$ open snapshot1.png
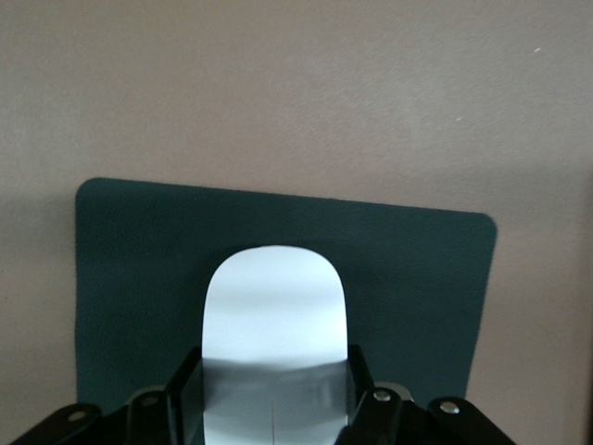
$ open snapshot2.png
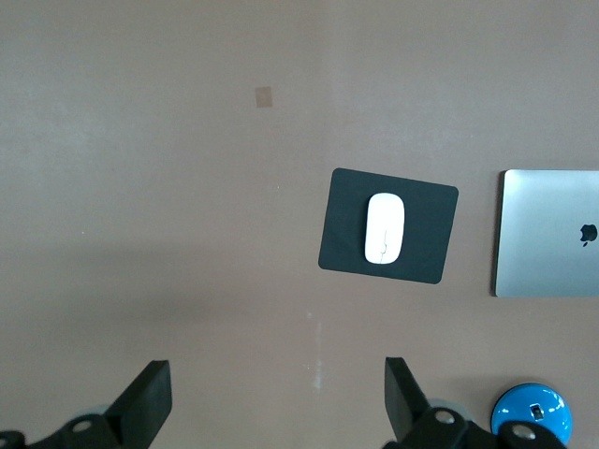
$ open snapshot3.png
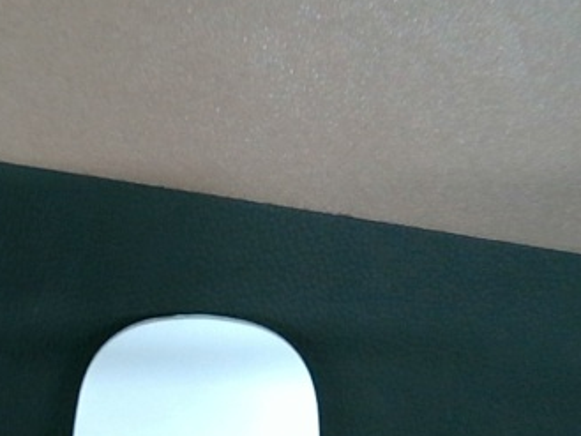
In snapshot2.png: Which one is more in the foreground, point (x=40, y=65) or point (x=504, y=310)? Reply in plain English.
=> Point (x=40, y=65) is nearer the lens.
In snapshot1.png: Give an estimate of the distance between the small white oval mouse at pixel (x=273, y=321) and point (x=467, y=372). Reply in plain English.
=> Close to 4.8 inches.
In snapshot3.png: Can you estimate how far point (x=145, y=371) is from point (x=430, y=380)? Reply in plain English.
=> Best guess: 2.9 inches.
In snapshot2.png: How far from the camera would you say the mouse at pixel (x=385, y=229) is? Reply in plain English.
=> About 22.5 inches.
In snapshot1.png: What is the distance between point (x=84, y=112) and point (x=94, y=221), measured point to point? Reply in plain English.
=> Best guess: 1.9 inches.
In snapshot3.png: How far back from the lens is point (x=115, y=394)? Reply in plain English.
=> 6.2 inches, roughly.
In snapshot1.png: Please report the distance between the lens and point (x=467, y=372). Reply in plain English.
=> 7.8 inches or so.
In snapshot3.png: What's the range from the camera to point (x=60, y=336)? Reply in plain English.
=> The camera is 6.3 inches from point (x=60, y=336).
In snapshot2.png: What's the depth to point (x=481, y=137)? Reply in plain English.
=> Maybe 22.5 inches.
